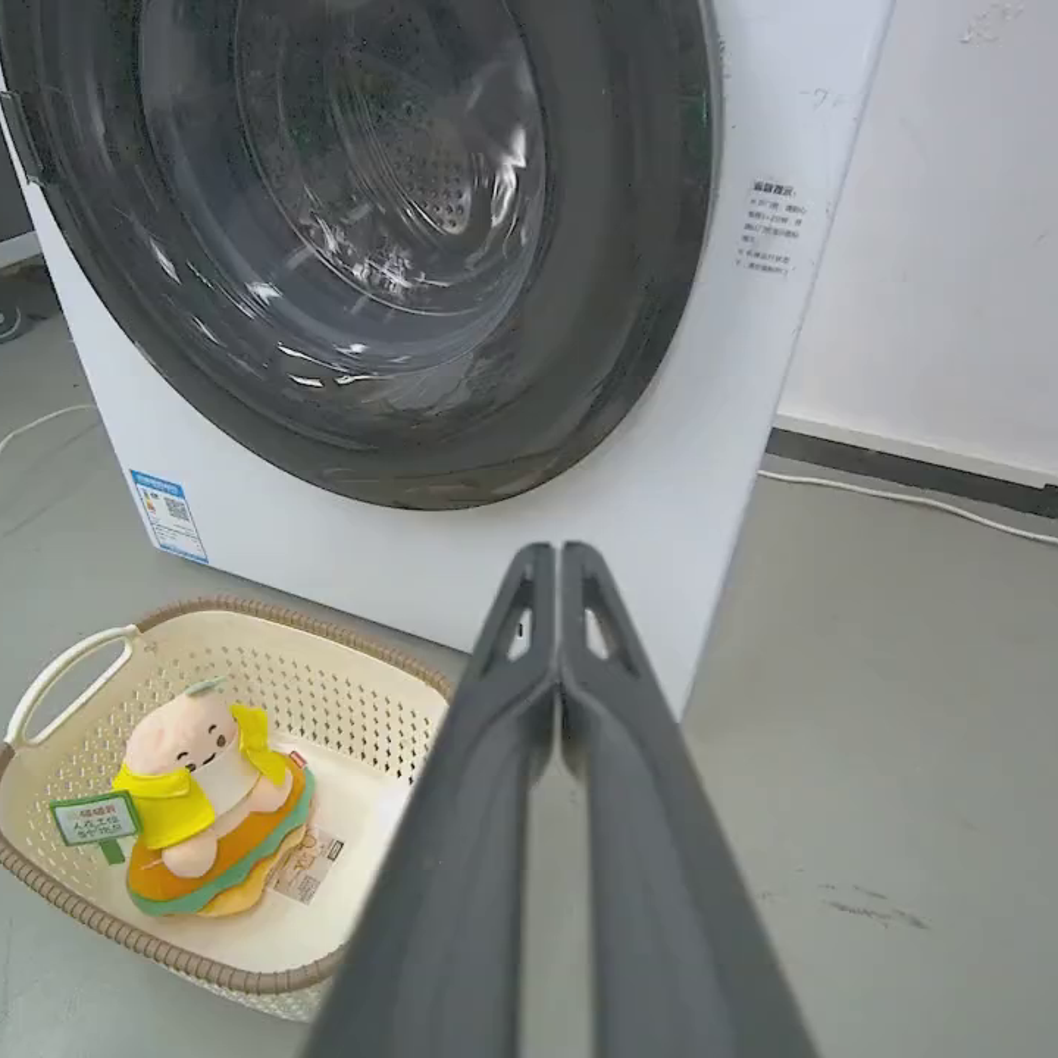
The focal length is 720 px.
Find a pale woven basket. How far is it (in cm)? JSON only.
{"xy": [350, 695], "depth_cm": 59.7}
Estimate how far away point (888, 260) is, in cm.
85.8
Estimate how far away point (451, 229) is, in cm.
49.8
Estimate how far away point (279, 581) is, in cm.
75.0
